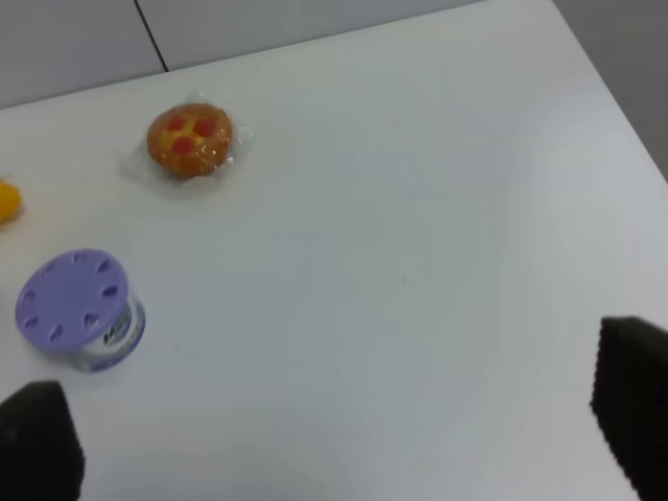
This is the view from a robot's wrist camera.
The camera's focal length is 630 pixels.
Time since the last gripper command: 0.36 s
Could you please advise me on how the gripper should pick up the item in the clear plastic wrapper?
Close the fingers gently around its sides so that the item isn't squashed and the wrapper isn't torn.

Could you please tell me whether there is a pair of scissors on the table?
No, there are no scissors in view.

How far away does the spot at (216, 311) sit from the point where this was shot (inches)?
Approximately 19.1 in.

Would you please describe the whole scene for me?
A mostly empty white tabletop has a few items toward its left side, including a round container with a lid and something wrapped in clear plastic. A small yellow object is partly visible at the left edge. Dark gripper fingers show at the lower left and right edges of the view.

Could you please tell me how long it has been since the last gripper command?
0.36 s

